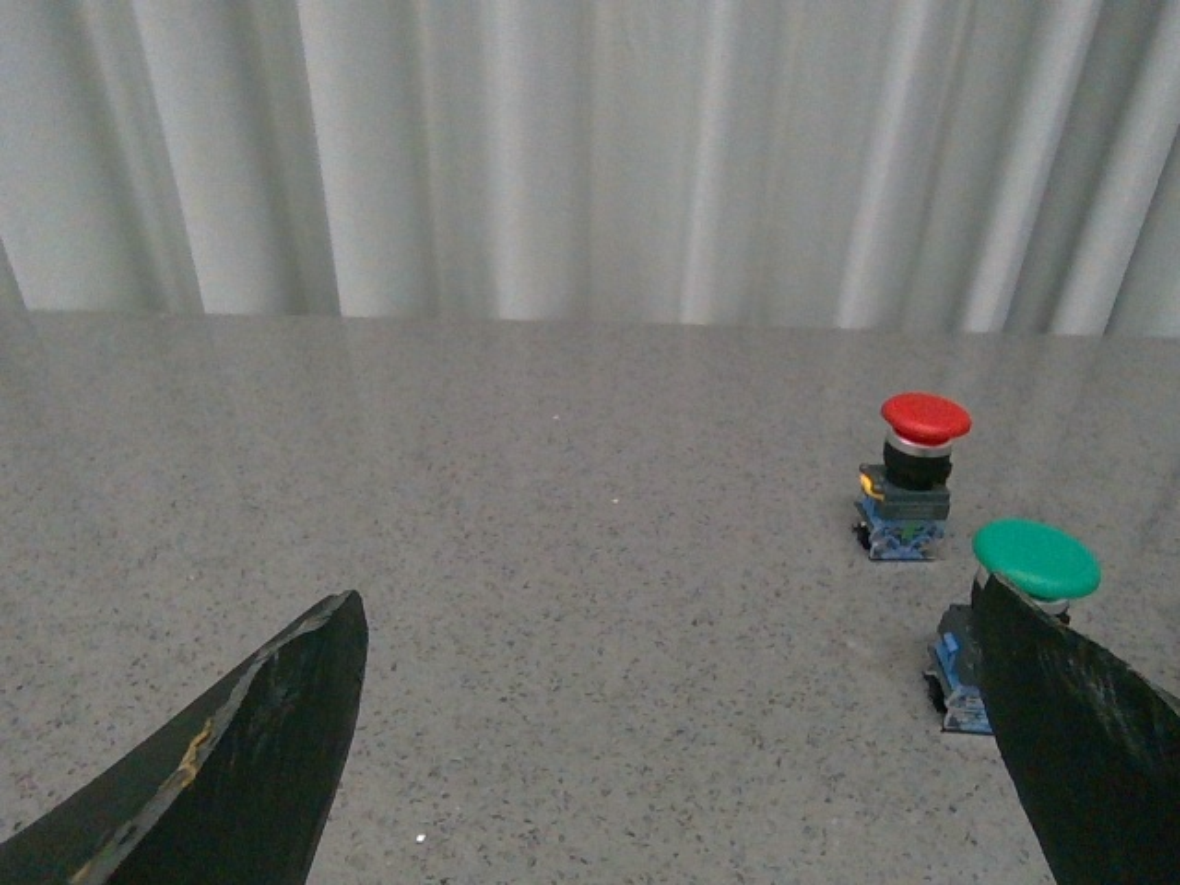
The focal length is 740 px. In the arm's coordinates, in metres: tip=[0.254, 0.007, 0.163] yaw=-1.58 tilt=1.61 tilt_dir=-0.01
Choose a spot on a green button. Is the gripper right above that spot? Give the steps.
Green button: pixel (1038, 557)
Where the gripper would land: below the picture
Gap right in the picture: about 0.142 m
Gap up in the picture: about 0.118 m
Picture right, in the arm's axes = (cos(yaw), sin(yaw)) = (cos(-1.58), sin(-1.58)) = (-0.009, -1.000)
Picture up, in the arm's axes = (-sin(yaw), cos(yaw)) = (1.000, -0.009)
Move = gap right * picture right + gap up * picture up = 0.142 * (-0.009, -1.000) + 0.118 * (1.000, -0.009) = (0.117, -0.143) m
Target = tip + move = (0.254, 0.007) + (0.117, -0.143) = (0.371, -0.136) m
Length of the move = sqrt(0.117^2 + (-0.143)^2) = 0.185 m
Lined up (within 0.02 m)? 0.185 >= 0.02, so no
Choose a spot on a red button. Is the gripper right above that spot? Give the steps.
Red button: pixel (924, 419)
Where the gripper would land: below the picture
Gap right in the picture: about 0.142 m
Gap up in the picture: about 0.215 m
Picture right, in the arm's axes = (cos(yaw), sin(yaw)) = (cos(-1.58), sin(-1.58)) = (-0.009, -1.000)
Picture up, in the arm's axes = (-sin(yaw), cos(yaw)) = (1.000, -0.009)
Move = gap right * picture right + gap up * picture up = 0.142 * (-0.009, -1.000) + 0.215 * (1.000, -0.009) = (0.214, -0.144) m
Target = tip + move = (0.254, 0.007) + (0.214, -0.144) = (0.468, -0.137) m
Length of the move = sqrt(0.214^2 + (-0.144)^2) = 0.258 m
Lined up (within 0.02 m)? 0.258 >= 0.02, so no
